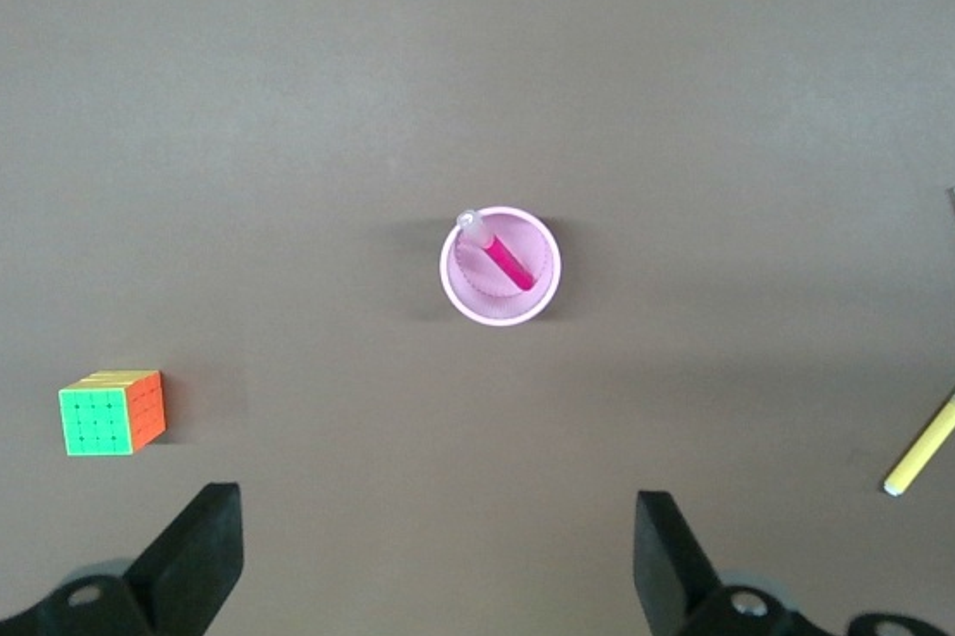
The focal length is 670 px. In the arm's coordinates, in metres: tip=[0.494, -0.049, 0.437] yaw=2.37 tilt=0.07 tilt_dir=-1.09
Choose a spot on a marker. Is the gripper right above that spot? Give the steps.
Marker: pixel (505, 257)
Where the gripper would land: (501, 314)
Gap right in the picture ≈ 0.007 m
Gap up in the picture ≈ 0.053 m
Picture right, in the arm's axes = (cos(yaw), sin(yaw)) = (cos(2.37), sin(2.37)) = (-0.717, 0.697)
Picture up, in the arm's axes = (-sin(yaw), cos(yaw)) = (-0.697, -0.717)
Move = gap right * picture right + gap up * picture up = 0.007 * (-0.717, 0.697) + 0.053 * (-0.697, -0.717) = (-0.042, -0.033) m
New position = tip + move = (0.494, -0.049) + (-0.042, -0.033) = (0.452, -0.082) m
Length of the move = sqrt((-0.042)^2 + (-0.033)^2) = 0.053 m
Lined up (within 0.02 m)? 0.053 >= 0.02, so no
